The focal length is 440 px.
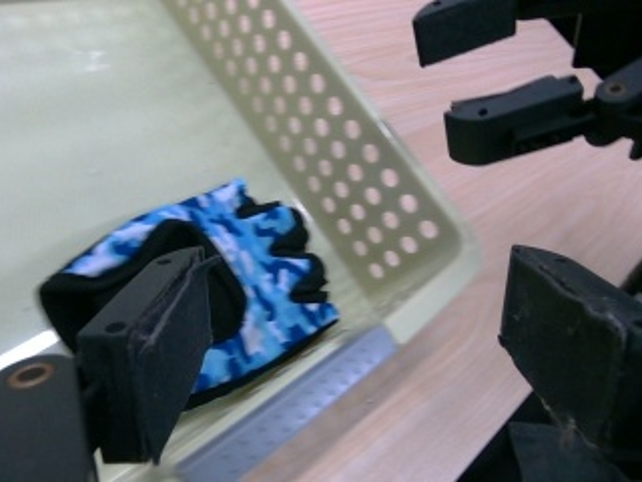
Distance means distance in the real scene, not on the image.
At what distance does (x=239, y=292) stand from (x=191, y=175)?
87 mm

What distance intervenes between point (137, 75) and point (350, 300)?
185 mm

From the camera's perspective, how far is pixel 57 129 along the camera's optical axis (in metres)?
0.226

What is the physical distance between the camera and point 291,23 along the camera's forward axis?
0.701ft

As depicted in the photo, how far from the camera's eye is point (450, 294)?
17.0 cm

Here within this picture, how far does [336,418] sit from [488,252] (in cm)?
16.8

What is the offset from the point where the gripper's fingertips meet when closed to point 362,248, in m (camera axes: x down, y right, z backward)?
(-0.004, 0.012, -0.125)

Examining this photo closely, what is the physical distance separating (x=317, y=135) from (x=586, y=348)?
182 millimetres

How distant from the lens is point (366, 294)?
0.804ft

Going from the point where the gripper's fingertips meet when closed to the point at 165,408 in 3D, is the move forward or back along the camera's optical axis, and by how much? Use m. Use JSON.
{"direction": "back", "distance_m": 0.037}

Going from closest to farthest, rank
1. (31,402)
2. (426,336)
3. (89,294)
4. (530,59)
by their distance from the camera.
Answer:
(31,402) → (89,294) → (426,336) → (530,59)

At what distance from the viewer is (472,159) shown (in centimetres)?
15.1

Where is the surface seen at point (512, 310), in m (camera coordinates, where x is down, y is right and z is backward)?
(0.015, 0.041, -0.092)

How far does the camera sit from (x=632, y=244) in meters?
0.386

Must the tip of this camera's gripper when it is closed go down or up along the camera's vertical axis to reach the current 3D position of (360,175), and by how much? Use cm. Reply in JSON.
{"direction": "up", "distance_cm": 4.1}

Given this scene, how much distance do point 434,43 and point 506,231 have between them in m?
0.196

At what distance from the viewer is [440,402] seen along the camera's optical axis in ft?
0.794

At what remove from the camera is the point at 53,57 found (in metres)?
0.245

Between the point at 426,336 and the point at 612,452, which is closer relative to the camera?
the point at 612,452

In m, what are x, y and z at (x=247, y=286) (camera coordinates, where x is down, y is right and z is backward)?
(0.021, -0.034, -0.201)

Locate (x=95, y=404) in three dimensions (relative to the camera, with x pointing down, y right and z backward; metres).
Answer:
(0.024, -0.034, -0.065)

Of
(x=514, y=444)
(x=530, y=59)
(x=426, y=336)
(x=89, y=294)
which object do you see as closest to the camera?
(x=89, y=294)

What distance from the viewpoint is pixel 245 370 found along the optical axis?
18.3cm

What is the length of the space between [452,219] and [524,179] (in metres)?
0.217

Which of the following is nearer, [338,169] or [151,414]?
[151,414]

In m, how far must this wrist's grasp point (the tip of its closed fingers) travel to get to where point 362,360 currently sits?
0.044
